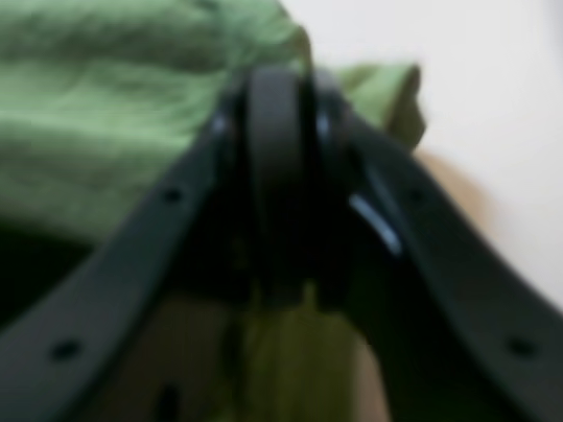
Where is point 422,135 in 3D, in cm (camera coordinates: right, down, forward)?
(5.0, -2.7, 20.0)

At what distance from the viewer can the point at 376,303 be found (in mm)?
88

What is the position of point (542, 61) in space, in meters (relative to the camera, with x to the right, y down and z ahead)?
(0.099, -0.057, 0.209)

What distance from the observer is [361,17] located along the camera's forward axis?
21.2cm

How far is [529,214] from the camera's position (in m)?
0.193

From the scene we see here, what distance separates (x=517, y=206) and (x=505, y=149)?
0.068 ft

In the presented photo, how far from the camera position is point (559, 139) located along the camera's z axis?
0.201 metres

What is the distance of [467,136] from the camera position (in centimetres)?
20.0

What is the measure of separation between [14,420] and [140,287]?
0.067ft

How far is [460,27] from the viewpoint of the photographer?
213 mm

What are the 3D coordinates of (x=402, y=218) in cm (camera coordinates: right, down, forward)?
(1.7, 0.1, 7.9)

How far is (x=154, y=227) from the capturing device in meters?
0.080

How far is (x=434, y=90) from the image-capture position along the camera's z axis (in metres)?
0.205

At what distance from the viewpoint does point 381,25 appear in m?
0.212
